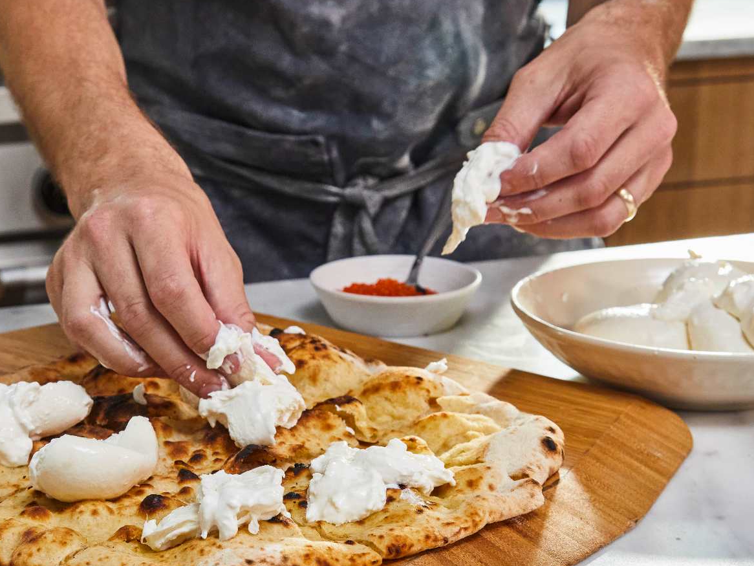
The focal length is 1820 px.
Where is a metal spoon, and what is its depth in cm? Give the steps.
Position in the image: (431, 238)
Endpoints: (413, 286), (451, 188)
Size in pixels = √((451 − 413)² + (286 − 188)²) = 105 px
Physical size ≈ 5.9 cm
Depth = focal length × physical size ÷ size in pixels = 1820 × 5.9 ÷ 105 = 102.3 cm
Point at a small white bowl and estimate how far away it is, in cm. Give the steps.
Position in the image: (397, 306)
Endpoints: (316, 292), (473, 295)
Size in pixels = √((473 − 316)² + (295 − 292)²) = 157 px
Physical size ≈ 9.2 cm
Depth = focal length × physical size ÷ size in pixels = 1820 × 9.2 ÷ 157 = 106.6 cm
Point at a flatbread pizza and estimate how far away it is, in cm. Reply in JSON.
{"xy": [300, 458], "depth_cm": 90.0}
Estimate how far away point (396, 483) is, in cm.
86.0
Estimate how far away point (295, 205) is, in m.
1.23
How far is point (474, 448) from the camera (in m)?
0.89
